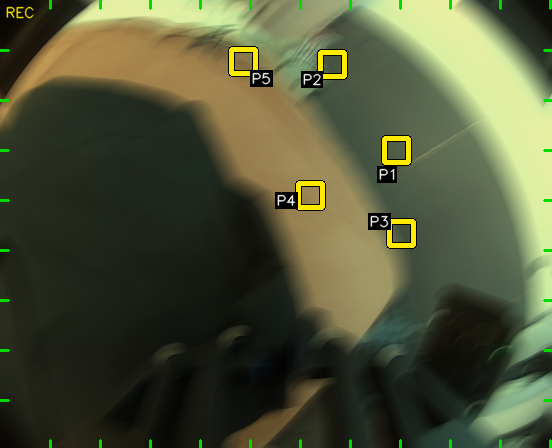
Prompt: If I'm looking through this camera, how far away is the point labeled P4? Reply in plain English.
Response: That's 395 mm.

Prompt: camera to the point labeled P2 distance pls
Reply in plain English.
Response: Approximately 1145 mm.

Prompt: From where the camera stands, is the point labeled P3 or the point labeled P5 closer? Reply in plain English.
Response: The point labeled P5, I think.

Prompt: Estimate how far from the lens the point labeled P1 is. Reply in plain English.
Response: It's about 1102 mm away.

